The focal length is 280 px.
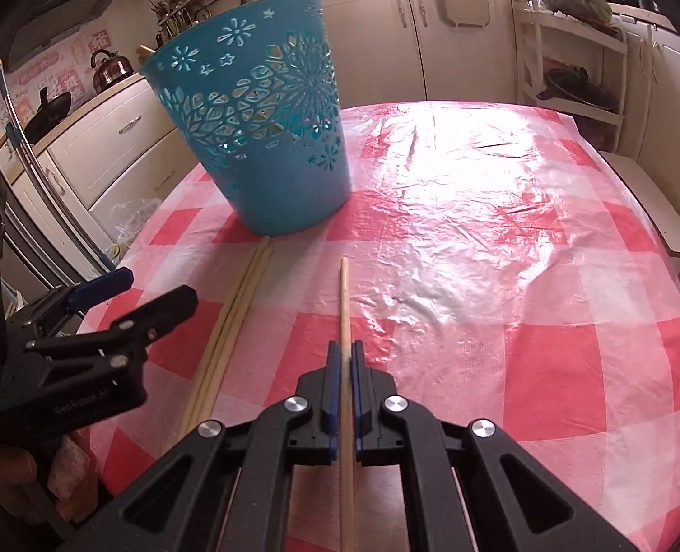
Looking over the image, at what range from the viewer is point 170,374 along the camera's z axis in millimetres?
147

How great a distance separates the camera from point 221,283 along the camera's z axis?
18.8 cm

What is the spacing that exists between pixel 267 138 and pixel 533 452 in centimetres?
20.3

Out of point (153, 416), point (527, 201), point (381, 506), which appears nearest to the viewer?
point (381, 506)

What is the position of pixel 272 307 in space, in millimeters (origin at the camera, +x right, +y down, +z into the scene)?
(-40, 19, 163)

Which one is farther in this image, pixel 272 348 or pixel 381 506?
pixel 272 348

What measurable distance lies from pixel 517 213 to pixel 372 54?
3.362ft

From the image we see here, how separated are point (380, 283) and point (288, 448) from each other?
0.11 metres

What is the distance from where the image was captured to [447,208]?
18.0cm

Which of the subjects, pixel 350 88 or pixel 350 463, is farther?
pixel 350 88

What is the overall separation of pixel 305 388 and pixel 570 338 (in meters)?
0.12

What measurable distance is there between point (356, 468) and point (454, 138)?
0.29m

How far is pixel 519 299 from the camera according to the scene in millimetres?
123

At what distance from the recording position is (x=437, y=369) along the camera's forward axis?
11.4 centimetres

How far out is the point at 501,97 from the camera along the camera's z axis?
769mm

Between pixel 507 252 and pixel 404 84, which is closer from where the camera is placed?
pixel 507 252

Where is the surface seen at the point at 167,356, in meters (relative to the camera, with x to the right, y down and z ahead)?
(-0.118, 0.054, 0.157)

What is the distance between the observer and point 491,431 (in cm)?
6.1

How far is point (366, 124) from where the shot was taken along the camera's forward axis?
307 mm

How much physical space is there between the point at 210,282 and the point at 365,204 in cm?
13.0

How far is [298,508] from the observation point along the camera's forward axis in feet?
0.28

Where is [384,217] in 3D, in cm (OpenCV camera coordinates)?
(3.1, -4.1, 19.0)

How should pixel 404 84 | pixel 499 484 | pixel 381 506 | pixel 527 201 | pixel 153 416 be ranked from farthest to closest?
pixel 404 84, pixel 527 201, pixel 153 416, pixel 381 506, pixel 499 484
